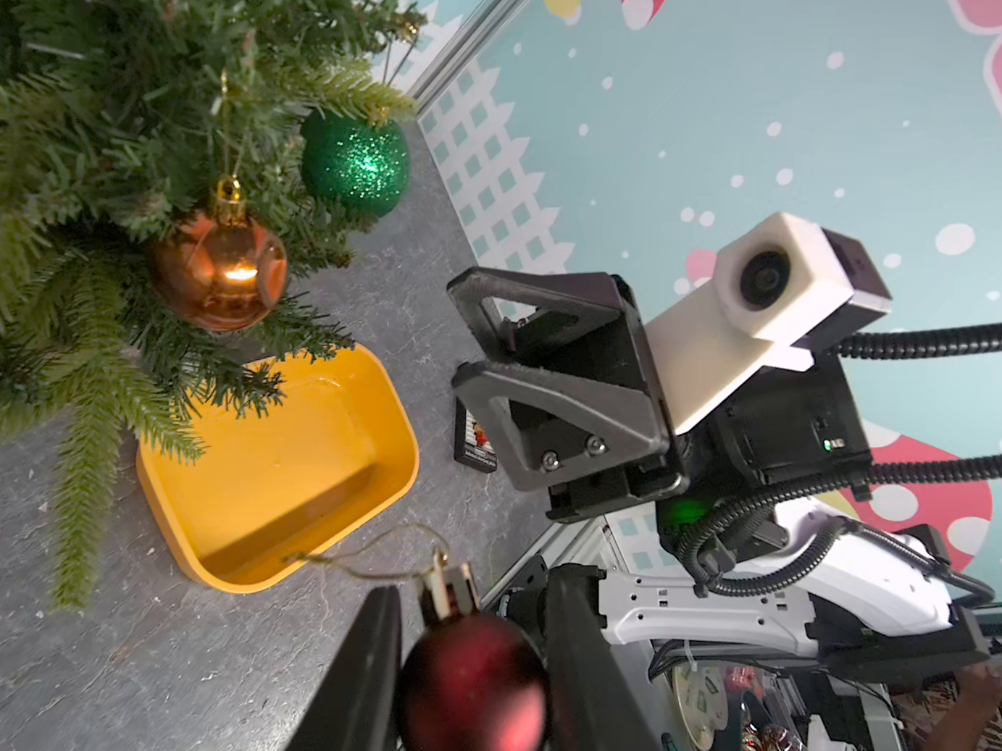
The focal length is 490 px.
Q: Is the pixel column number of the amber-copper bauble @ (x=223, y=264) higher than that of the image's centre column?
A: no
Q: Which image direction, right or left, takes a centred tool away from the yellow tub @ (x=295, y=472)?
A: right
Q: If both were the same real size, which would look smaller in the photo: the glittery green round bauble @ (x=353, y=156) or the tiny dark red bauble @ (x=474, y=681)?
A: the glittery green round bauble
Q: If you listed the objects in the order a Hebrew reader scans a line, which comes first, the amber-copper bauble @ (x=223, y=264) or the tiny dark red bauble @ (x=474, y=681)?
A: the tiny dark red bauble
